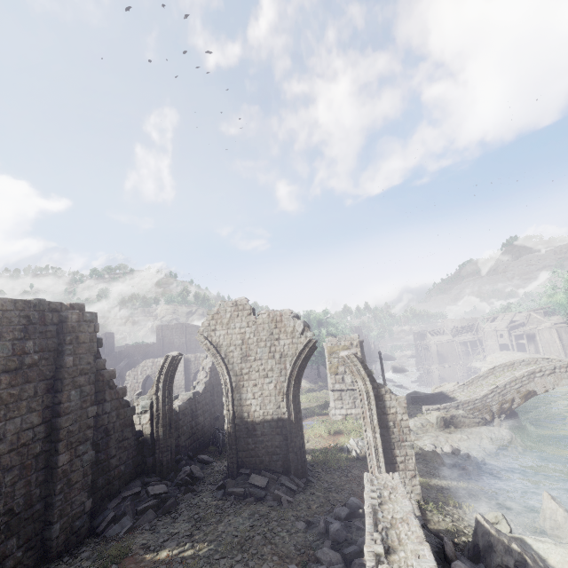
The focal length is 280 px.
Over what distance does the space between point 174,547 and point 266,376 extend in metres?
5.98

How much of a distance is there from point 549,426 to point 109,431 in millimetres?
30324

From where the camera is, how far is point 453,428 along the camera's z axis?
19578 millimetres

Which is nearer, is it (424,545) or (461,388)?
(424,545)

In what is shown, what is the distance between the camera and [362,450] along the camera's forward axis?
14914 mm

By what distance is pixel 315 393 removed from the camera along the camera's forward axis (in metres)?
32.8

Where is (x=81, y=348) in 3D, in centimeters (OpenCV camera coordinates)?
(-691, 219, 967)

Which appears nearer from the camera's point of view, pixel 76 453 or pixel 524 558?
pixel 524 558

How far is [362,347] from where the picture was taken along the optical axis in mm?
22406

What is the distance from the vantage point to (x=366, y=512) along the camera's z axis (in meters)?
5.71

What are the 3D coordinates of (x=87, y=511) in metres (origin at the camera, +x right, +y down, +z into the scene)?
(-6.34, 7.34, 9.16)

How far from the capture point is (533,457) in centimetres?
1689

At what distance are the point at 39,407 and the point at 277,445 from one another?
8.34 m

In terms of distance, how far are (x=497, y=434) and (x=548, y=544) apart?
469 inches

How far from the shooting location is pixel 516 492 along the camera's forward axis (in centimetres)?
1346

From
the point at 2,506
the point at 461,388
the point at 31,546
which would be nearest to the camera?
the point at 2,506

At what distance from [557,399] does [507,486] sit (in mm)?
26390

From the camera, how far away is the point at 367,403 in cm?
1139

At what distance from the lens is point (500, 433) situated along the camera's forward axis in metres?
18.5

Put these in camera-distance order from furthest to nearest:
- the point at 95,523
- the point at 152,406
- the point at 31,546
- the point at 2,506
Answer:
the point at 152,406 → the point at 95,523 → the point at 31,546 → the point at 2,506

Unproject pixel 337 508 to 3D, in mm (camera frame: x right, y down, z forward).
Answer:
(1672, 7006, 8844)

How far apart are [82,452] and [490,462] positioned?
1995cm

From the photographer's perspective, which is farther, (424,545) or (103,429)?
(103,429)
